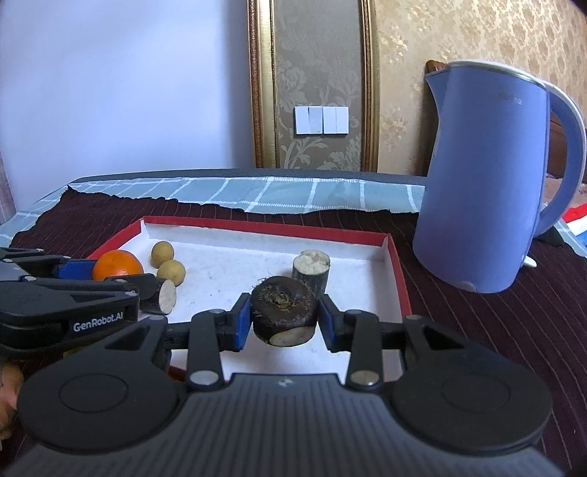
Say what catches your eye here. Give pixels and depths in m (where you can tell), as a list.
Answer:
- dark round water chestnut [283, 310]
- blue kettle [488, 176]: 0.198 m
- red-rimmed tray [398, 279]: 0.227 m
- small yellow fruits [170, 272]: 0.250 m
- papered wall [458, 48]: 0.739 m

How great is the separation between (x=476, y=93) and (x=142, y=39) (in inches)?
40.21

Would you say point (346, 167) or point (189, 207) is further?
point (346, 167)

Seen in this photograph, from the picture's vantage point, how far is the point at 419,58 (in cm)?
76.6

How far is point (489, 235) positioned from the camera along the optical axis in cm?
21.3

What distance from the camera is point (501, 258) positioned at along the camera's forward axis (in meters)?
0.21

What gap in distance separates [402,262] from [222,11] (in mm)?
933

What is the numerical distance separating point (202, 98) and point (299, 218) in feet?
2.27

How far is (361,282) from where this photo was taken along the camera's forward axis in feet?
0.86

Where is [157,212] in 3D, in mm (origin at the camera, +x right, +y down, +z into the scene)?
(-222, -37, 435)

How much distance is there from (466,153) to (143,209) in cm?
49.4

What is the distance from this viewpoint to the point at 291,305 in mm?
131

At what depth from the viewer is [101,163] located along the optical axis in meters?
0.88

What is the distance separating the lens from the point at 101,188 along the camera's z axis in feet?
1.99

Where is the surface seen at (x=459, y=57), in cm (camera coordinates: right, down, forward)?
(69.8, -70.6, 76.0)

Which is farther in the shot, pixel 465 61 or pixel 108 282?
pixel 465 61

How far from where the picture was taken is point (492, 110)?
0.566ft

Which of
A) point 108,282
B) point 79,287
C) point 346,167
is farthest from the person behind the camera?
point 346,167
